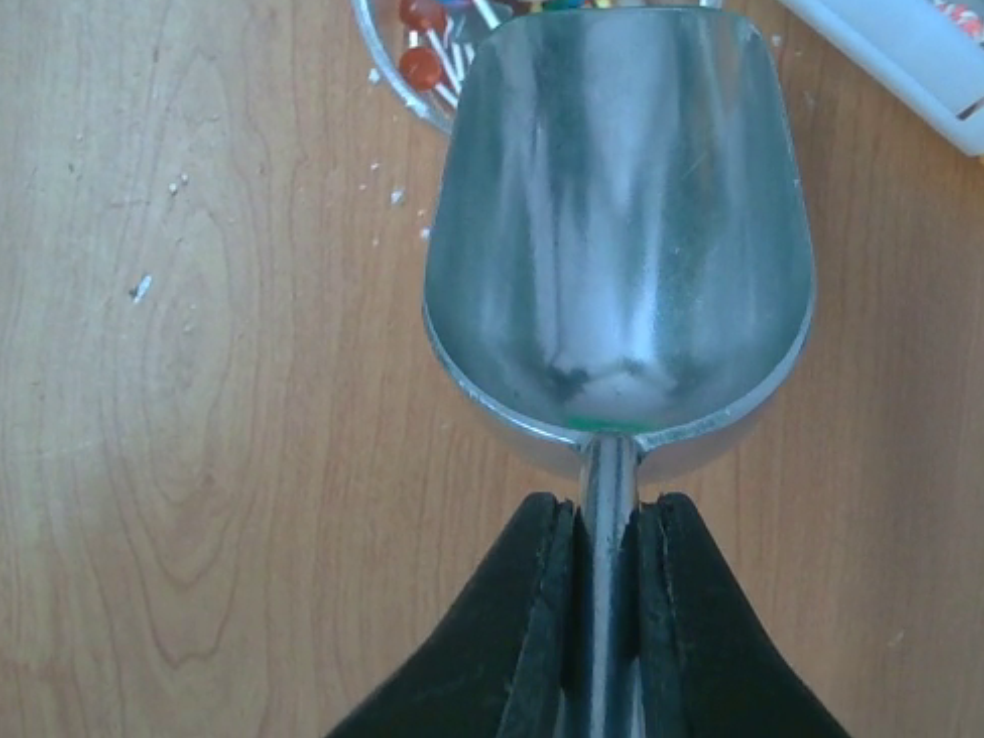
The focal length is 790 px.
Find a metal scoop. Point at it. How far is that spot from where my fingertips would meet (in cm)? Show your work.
Where the fingertips would meet: pixel (610, 536), depth ≈ 9.5 cm
Metal scoop: pixel (611, 218), depth ≈ 11.2 cm
Forward = object depth - fingertip depth = 11.2 - 9.5 = 1.7 cm
Right of the fingertips ≈ 0.0 cm
Down from the fingertips ≈ -3.9 cm
Straight-line distance = √(forward² + right² + down²) = √(1.7² + 0.0² + (-3.9)²) = 4.3 cm
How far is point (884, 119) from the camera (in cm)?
29.0
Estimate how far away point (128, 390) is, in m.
0.264
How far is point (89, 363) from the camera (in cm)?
26.2
